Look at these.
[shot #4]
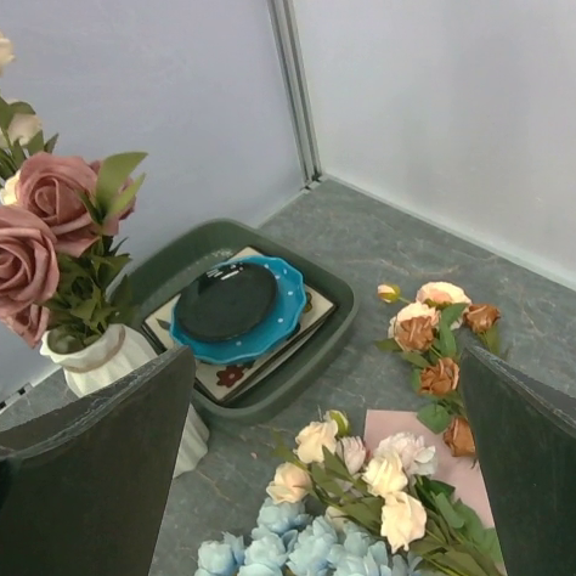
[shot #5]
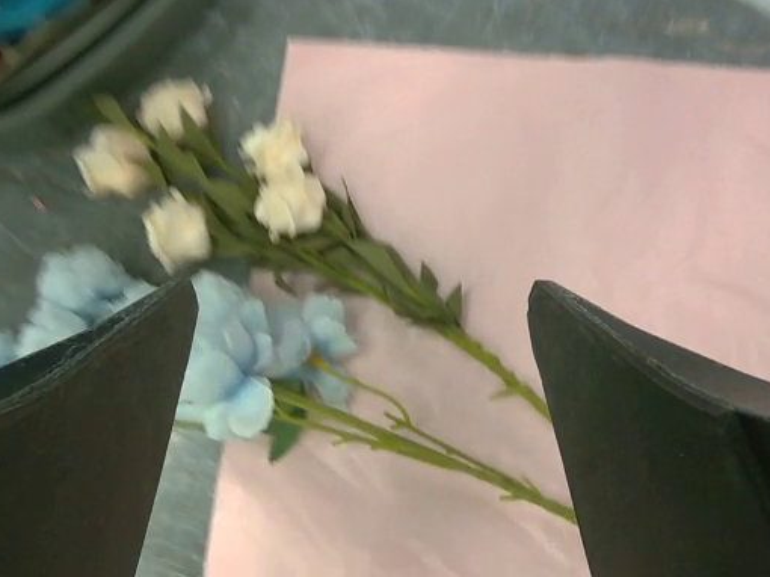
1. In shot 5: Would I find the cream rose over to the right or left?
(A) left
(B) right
(A) left
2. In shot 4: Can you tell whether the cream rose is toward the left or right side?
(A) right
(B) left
(A) right
